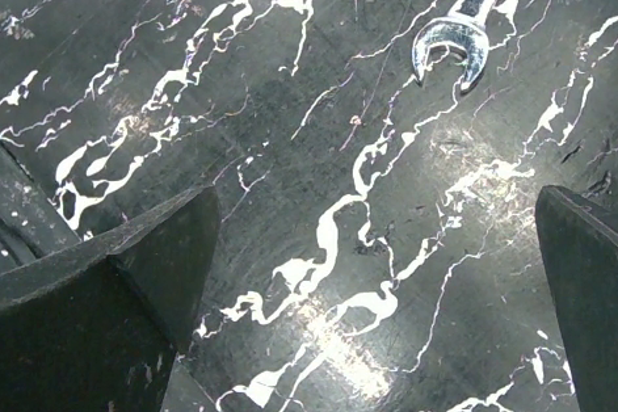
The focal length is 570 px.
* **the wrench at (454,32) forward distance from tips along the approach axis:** 6.6in
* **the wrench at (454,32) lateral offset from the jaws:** 1.7in to the right
